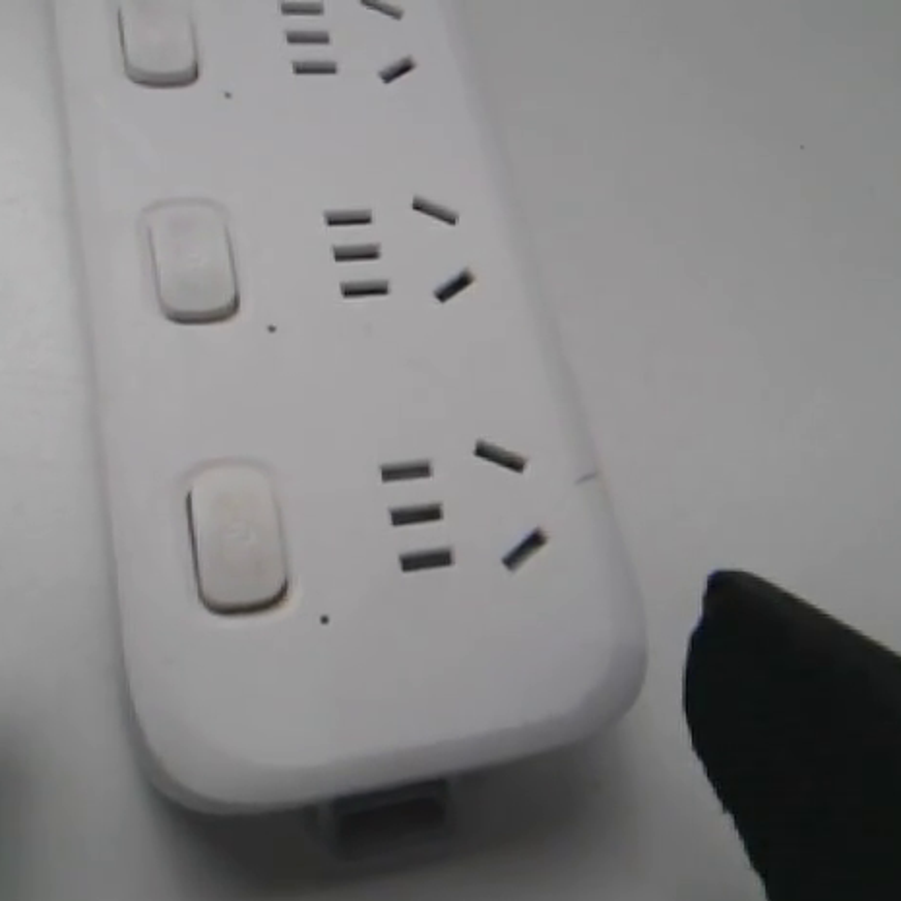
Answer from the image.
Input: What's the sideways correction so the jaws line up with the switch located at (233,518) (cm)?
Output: Left: 1.4 cm.
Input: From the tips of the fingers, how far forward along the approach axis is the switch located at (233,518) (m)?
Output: 0.006 m.
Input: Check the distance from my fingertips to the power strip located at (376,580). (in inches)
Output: 0.5 in.
